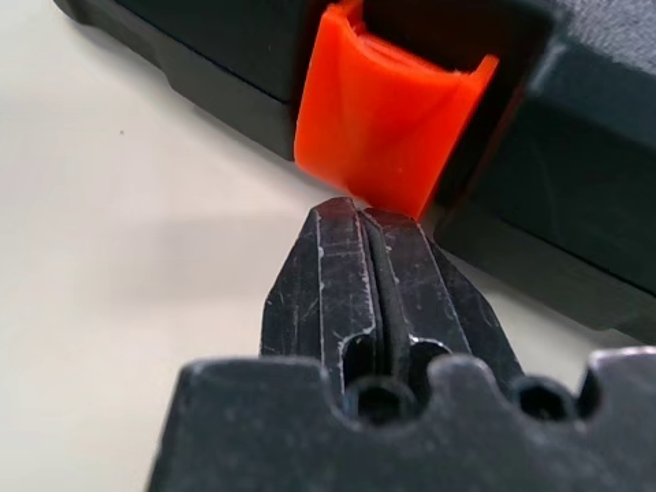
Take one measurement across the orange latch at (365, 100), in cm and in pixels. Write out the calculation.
True size ≈ 2.8 cm
Edge pixels: (306, 74), (457, 142)
Apparent size = sqrt((457 - 306)^2 + (142 - 74)^2) = 166 px
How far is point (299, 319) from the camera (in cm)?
6.5
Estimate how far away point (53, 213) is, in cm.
13.7
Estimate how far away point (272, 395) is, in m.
0.052
